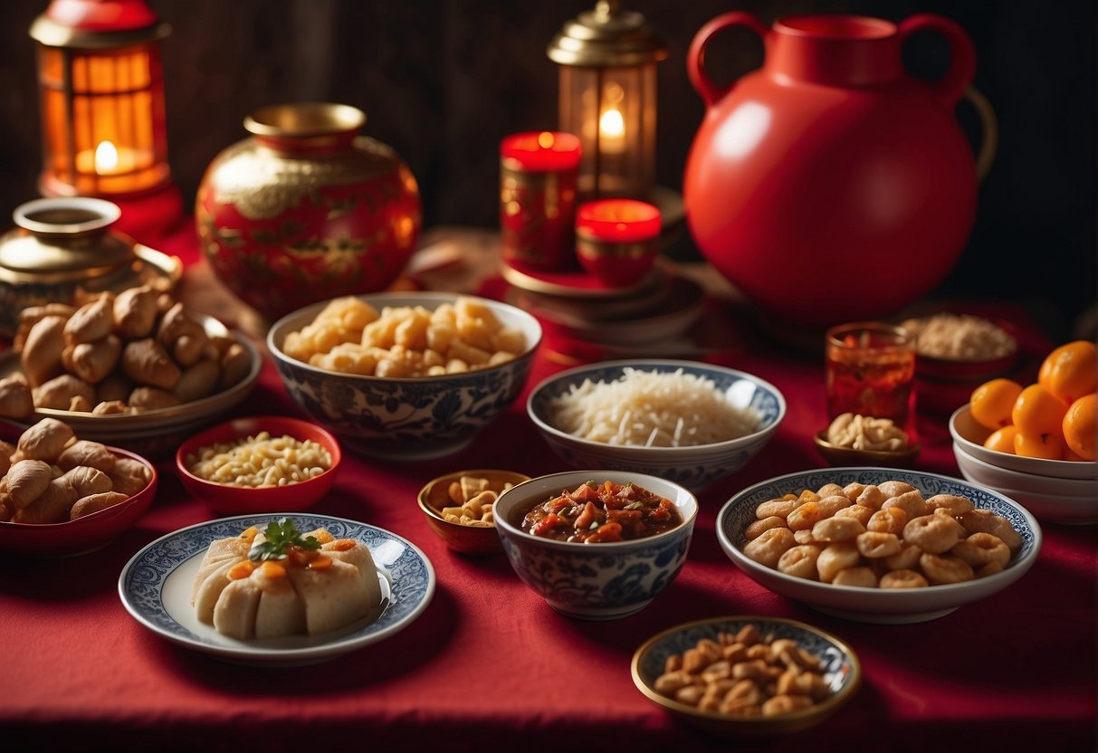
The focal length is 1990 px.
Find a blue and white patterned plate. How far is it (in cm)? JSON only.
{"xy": [182, 561], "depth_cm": 127.4}
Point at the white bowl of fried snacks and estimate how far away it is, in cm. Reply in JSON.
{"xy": [877, 540], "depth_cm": 119.9}
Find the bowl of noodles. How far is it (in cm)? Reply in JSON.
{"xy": [658, 418], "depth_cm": 140.1}
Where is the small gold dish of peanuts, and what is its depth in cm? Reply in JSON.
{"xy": [748, 675], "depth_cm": 112.7}
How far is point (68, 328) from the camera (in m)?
1.457
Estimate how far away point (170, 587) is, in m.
1.247
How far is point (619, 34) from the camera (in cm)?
170.8
